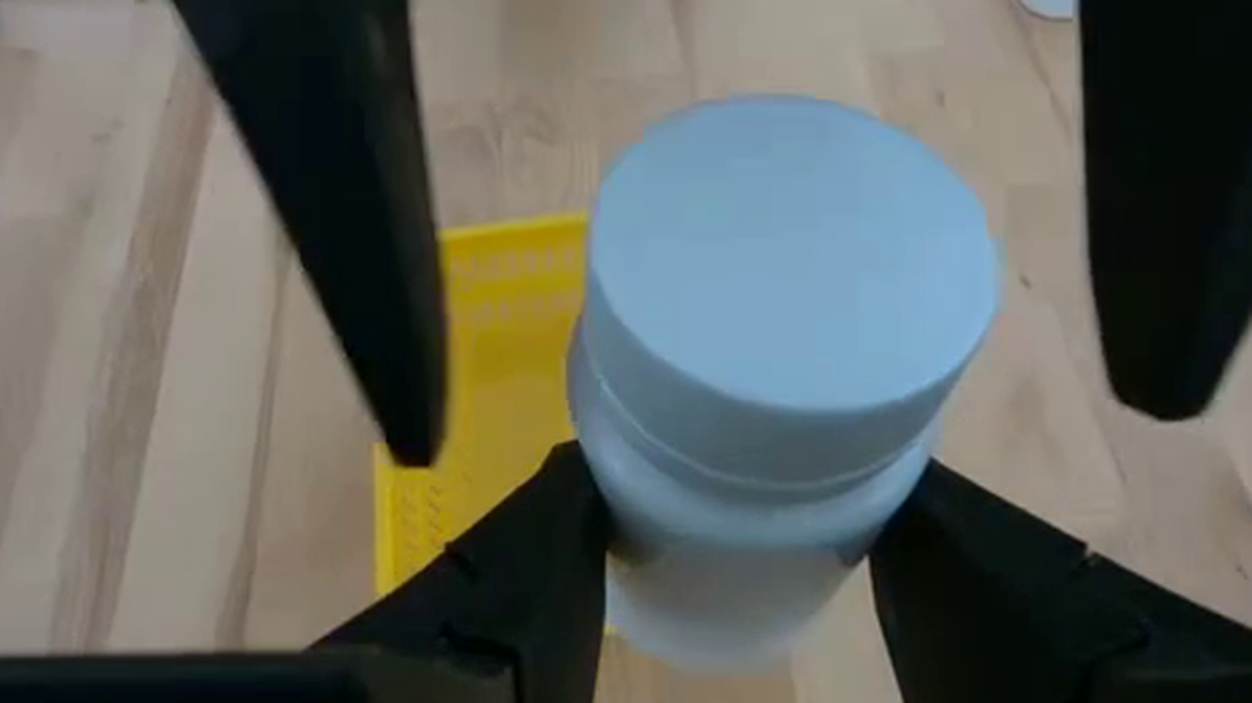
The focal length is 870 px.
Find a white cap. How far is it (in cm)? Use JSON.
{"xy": [794, 285], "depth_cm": 7.0}
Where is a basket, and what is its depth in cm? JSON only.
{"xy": [510, 261], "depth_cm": 32.8}
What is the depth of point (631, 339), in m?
0.068
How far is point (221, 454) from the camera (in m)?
0.334
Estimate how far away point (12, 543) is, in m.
0.315
